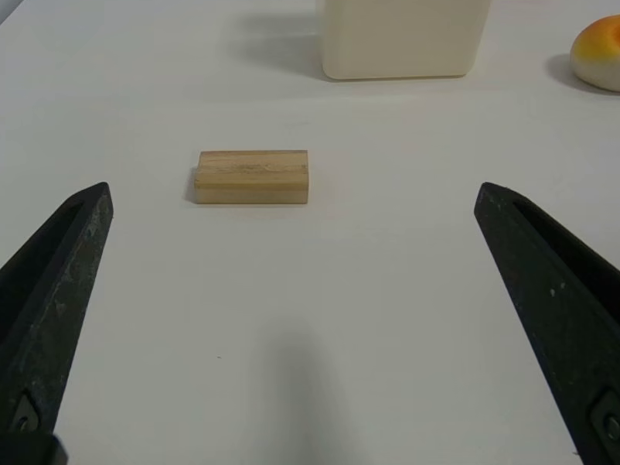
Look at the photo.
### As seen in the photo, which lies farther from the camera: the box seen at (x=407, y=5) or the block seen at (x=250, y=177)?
The box.

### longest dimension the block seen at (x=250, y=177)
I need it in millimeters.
64 millimeters.

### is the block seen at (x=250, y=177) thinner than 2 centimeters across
No.

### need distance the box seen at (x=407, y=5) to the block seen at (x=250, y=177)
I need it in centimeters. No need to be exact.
16 centimeters.

